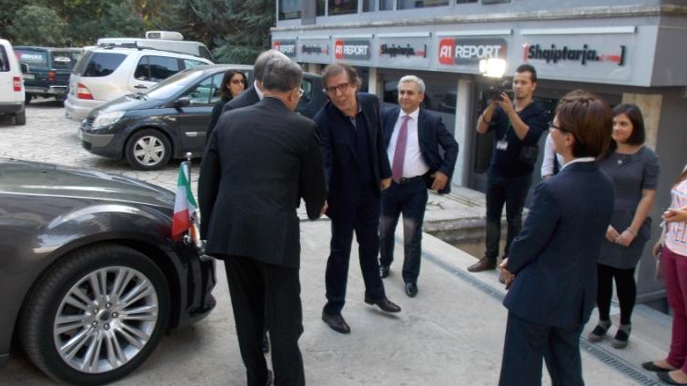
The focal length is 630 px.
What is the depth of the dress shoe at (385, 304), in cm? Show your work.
Opposite edges: (367, 296), (400, 312)
True size across the line of sight ≈ 27.0 cm
Size in pixels = √((400 - 367)² + (312 - 296)²) = 37 px
Distance = focal length × true size / size in pixels = 630 × 27.0 / 37 = 459.7 cm
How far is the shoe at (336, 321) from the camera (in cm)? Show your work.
Opposite edges: (323, 310), (350, 333)
True size across the line of sight ≈ 24.0 cm
Size in pixels = √((350 - 323)² + (333 - 310)²) = 35 px
Distance = focal length × true size / size in pixels = 630 × 24.0 / 35 = 432.0 cm
